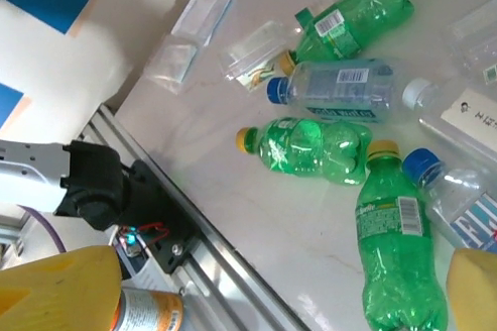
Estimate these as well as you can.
**Question:** If you index the photo as a matrix with rows counted from the top, does the green Sprite bottle at pixel (351, 24) sit in an earlier row than the blue cap at pixel (276, 87)?
a. no b. yes
**Answer:** b

**Question:** Rotate the picture 90 degrees clockwise. Does the green Sprite bottle at pixel (351, 24) end up below or above the blue cap at pixel (276, 87)?
a. above b. below
**Answer:** b

**Question:** Is the blue cap at pixel (276, 87) the wrong answer to 'which is more to the left in this image, the blue cap at pixel (276, 87) or the green Sprite bottle at pixel (351, 24)?'
a. no b. yes
**Answer:** a

